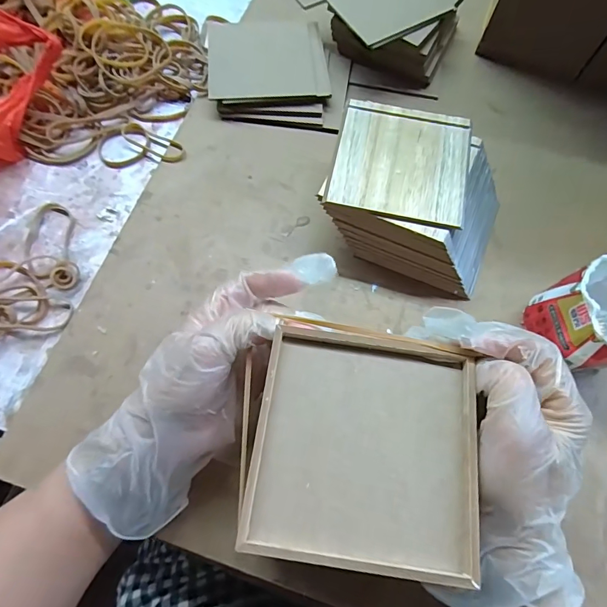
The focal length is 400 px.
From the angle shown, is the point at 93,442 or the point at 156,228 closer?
the point at 93,442

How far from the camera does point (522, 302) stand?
345 mm

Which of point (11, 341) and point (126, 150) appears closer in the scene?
point (11, 341)

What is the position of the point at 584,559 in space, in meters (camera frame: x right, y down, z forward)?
(0.197, 0.179, 0.281)

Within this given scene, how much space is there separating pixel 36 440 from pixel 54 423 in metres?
0.016

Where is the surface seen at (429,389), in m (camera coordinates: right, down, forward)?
(0.070, 0.048, 0.222)

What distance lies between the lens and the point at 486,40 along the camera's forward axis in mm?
441

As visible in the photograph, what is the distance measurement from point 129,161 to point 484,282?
354 millimetres

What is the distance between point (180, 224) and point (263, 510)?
26.2cm

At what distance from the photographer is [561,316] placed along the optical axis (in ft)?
0.964

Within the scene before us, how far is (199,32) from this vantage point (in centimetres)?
45.2

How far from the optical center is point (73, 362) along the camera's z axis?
1.049 feet

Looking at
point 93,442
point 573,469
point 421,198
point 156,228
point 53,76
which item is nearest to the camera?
point 573,469

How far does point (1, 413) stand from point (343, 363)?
10.76 inches

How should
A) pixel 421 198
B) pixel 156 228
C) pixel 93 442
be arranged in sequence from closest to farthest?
pixel 93 442 → pixel 421 198 → pixel 156 228

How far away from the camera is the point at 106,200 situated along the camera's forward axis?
0.382 meters

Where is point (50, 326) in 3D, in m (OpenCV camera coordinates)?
(-0.210, 0.019, 0.334)

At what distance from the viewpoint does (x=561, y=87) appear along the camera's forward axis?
44.4 centimetres

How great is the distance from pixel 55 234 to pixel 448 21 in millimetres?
451

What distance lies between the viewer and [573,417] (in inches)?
8.00

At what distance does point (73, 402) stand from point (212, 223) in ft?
0.613

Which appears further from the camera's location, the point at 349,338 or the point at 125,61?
the point at 125,61

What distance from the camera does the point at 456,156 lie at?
1.067ft
